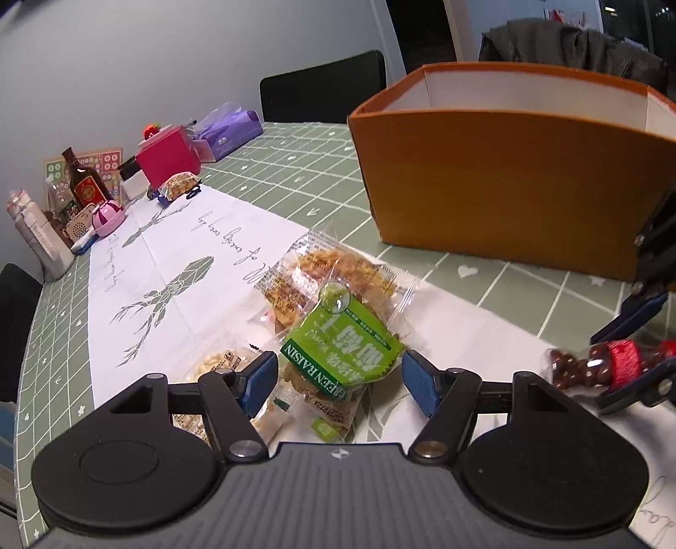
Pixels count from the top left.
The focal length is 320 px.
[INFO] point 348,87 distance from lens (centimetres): 62.3
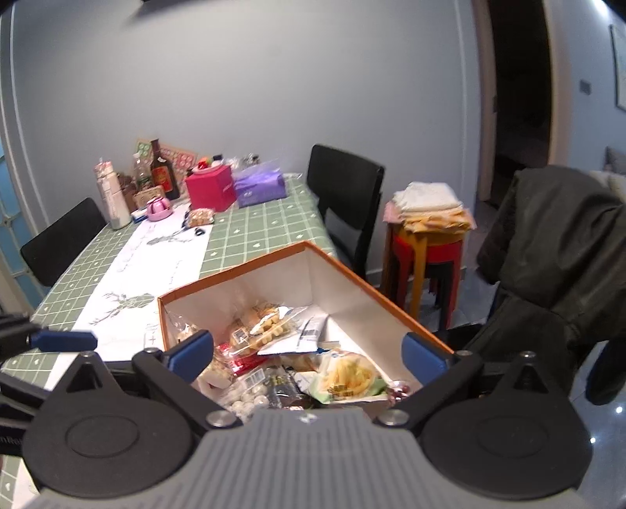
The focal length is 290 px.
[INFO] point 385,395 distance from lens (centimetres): 27.9
